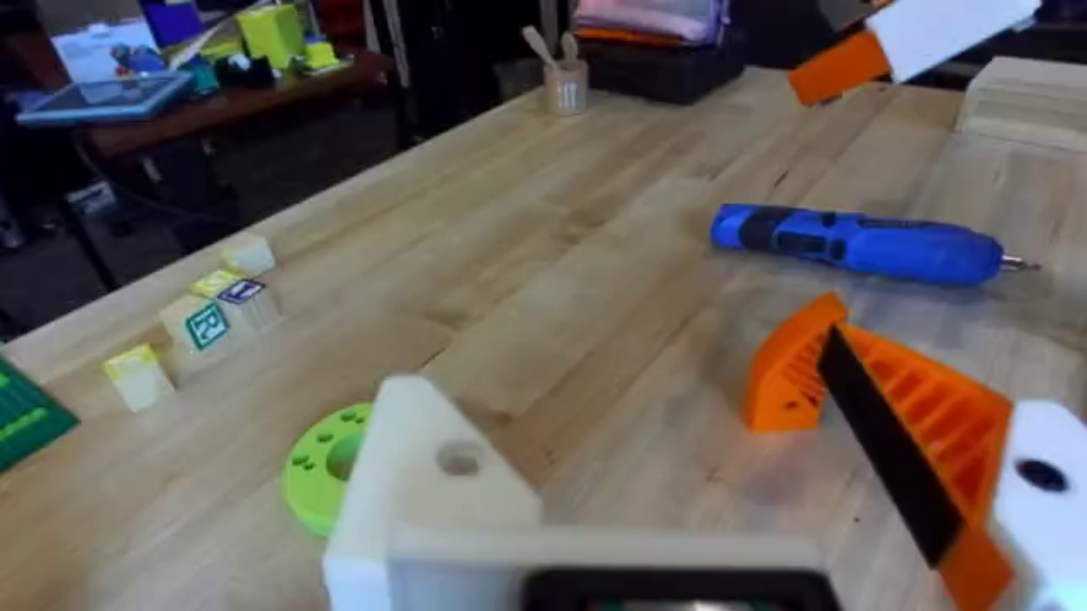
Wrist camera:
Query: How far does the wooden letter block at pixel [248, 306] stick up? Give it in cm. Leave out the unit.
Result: 3.2
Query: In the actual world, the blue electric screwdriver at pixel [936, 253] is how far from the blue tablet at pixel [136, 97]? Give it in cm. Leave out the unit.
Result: 157.1
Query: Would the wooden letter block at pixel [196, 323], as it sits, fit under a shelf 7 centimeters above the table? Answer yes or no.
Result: yes
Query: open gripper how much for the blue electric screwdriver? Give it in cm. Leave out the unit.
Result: 4.0
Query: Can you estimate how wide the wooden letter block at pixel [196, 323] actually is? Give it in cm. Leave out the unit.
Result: 4.1
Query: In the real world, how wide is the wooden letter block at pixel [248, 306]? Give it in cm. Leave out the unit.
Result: 3.8
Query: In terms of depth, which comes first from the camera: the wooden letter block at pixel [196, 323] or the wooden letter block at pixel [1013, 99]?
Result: wooden letter block at pixel [196, 323]
